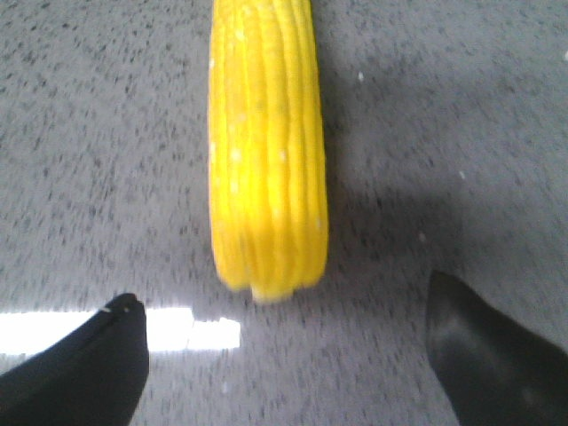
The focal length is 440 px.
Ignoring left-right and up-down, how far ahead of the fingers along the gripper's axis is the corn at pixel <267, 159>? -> 2.8 in.
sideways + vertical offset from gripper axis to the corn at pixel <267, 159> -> 0.4 in to the left / 1.0 in up.
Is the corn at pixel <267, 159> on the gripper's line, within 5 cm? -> Yes.
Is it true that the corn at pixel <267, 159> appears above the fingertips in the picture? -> Yes.
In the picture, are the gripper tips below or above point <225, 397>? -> Above.
